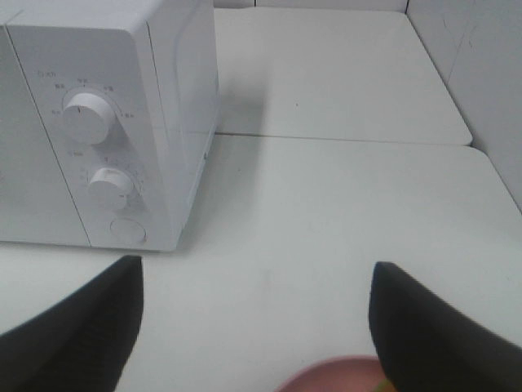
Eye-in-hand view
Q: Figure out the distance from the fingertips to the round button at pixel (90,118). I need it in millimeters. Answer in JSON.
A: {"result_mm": 246}
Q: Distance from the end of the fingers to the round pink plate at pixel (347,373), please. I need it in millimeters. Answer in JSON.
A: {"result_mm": 258}
